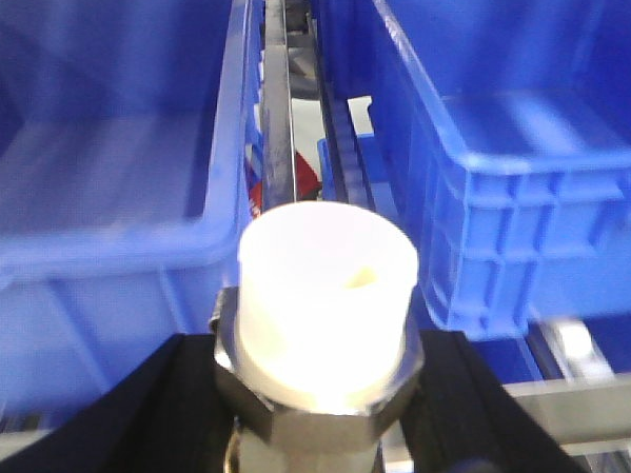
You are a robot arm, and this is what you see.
The depth of point (608, 160) minus the depth of point (300, 312) comes out to 20.4 cm.
From where the picture was taken, point (310, 242) is about 10.4 cm away.
Looking through the camera, the valve near (324, 293) is about 9.0 cm away.
Point (56, 260) appears at a camera distance of 26.0 cm.
